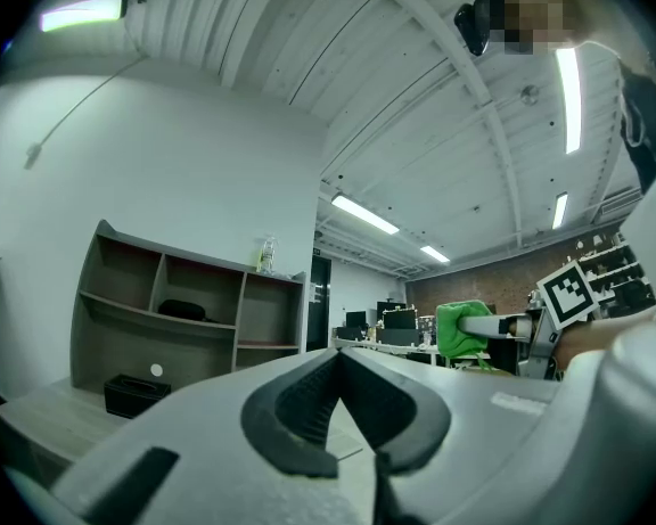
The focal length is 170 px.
**How distant is point (454, 164) from the cloth located at (461, 328)?
(A) 368.0 cm (B) 241.5 cm**
(B)

**How distant is point (298, 203) from point (261, 167)?
(A) 32.0 cm (B) 56.4 cm (C) 10.3 cm (D) 18.2 cm**
(A)

**How distant is point (319, 162) from point (482, 245)?
(A) 730.6 cm (B) 1202.8 cm (C) 269.5 cm (D) 443.7 cm**
(D)

**How distant is point (451, 257) from point (300, 171)?
(A) 480.6 cm (B) 100.7 cm (C) 220.0 cm**
(A)

